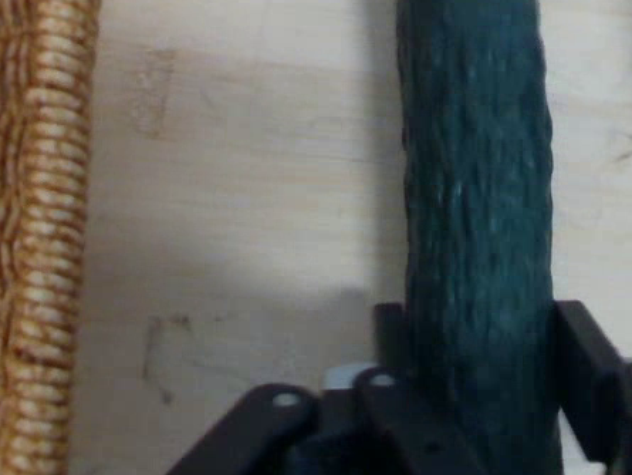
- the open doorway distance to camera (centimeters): not in this picture
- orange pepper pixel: no orange pepper in this image
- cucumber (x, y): (476, 239)
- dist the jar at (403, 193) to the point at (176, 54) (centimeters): jar not found
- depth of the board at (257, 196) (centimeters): 22.2
